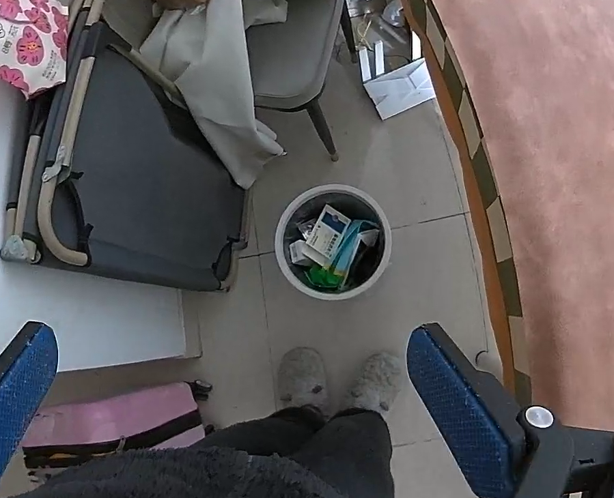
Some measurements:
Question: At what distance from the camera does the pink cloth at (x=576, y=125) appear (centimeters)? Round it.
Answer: about 39 cm

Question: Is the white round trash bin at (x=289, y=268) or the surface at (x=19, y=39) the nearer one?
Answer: the surface at (x=19, y=39)

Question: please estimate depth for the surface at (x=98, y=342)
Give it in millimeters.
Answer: about 754 mm

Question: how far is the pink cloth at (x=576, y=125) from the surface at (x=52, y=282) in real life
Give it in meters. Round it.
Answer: about 0.82 m

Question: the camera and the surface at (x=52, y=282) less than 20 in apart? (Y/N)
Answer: N

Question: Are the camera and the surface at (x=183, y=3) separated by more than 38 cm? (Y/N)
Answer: Y

